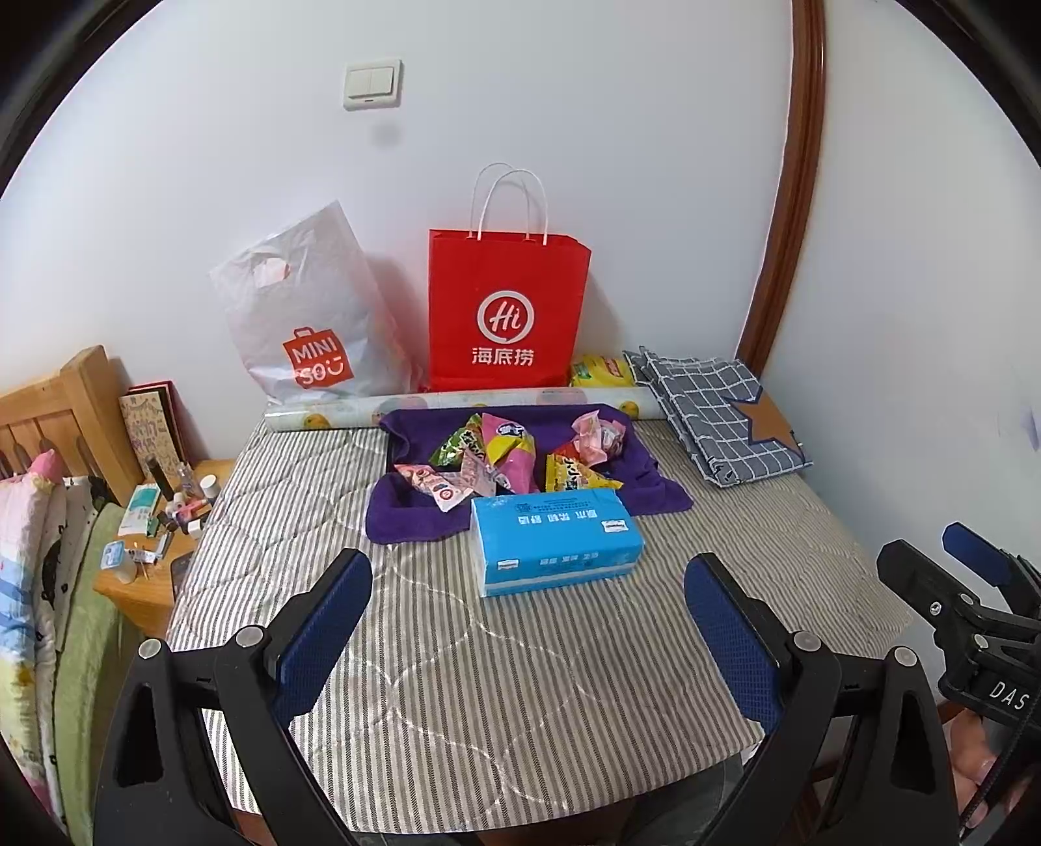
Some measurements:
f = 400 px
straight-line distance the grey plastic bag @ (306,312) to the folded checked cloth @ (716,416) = 0.66 m.
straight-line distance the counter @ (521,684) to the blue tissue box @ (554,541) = 0.13 m.
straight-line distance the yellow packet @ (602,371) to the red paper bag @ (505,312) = 0.23 m.
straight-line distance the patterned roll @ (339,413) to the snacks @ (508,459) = 0.28 m.
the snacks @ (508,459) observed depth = 0.44 m.
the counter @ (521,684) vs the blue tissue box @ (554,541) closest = The counter.
